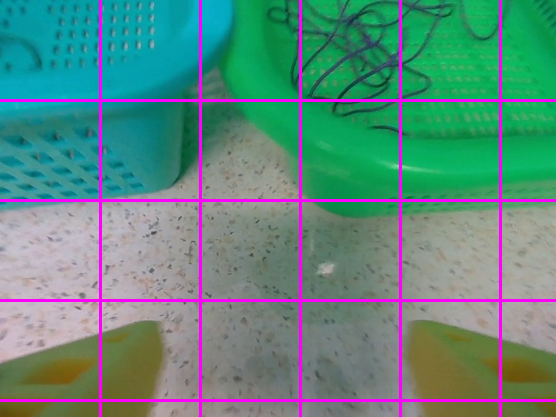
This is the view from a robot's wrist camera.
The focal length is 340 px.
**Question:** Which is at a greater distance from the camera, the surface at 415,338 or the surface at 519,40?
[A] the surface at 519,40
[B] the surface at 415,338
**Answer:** [A]

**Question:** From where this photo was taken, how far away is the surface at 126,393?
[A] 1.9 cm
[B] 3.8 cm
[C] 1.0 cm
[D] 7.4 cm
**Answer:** [D]

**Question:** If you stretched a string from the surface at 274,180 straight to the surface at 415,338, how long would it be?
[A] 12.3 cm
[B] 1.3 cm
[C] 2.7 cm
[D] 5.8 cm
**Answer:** [A]

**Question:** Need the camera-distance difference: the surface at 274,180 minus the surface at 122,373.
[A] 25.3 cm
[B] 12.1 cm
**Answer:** [B]

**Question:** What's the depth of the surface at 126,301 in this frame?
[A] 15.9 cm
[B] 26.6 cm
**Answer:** [A]

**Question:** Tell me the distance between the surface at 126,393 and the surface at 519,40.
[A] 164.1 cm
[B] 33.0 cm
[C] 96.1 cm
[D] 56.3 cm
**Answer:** [B]

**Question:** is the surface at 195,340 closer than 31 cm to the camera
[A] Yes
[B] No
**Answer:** [A]

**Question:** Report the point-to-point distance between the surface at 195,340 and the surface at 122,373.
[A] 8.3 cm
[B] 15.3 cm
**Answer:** [A]

